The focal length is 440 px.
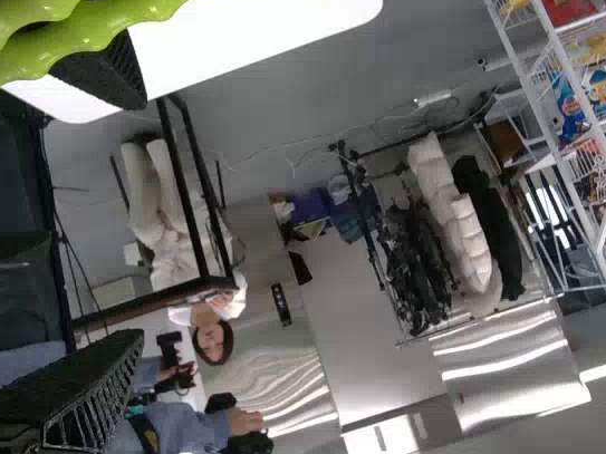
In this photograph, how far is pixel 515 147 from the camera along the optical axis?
342.5 centimetres

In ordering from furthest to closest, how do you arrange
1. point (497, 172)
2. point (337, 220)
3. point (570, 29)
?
point (337, 220) → point (497, 172) → point (570, 29)

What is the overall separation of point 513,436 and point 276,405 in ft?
6.252

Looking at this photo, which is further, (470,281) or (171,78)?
(470,281)

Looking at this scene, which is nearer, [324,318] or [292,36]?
[292,36]

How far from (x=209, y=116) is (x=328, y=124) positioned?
2.802 ft

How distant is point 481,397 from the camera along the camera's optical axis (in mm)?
3402

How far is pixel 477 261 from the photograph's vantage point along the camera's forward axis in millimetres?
2928

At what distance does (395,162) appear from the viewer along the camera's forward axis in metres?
3.599

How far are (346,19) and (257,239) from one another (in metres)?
3.165

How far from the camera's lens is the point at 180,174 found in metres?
1.740

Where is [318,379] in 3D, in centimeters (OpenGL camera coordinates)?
(13.1, -126.2, -363.4)

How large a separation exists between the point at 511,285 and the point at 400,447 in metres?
1.579

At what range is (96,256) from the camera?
13.019 ft

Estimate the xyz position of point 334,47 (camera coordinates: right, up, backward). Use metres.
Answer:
(0.153, 0.879, -2.116)

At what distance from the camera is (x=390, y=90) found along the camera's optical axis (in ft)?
8.847

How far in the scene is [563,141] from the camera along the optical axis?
1.271m

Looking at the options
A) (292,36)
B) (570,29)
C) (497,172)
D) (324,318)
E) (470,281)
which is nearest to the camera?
(292,36)

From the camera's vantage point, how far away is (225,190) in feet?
11.528

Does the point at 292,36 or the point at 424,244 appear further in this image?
the point at 424,244

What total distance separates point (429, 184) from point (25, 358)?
2.679 m

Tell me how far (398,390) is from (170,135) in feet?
12.622

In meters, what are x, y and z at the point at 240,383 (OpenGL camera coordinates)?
(-0.513, -1.290, -3.657)
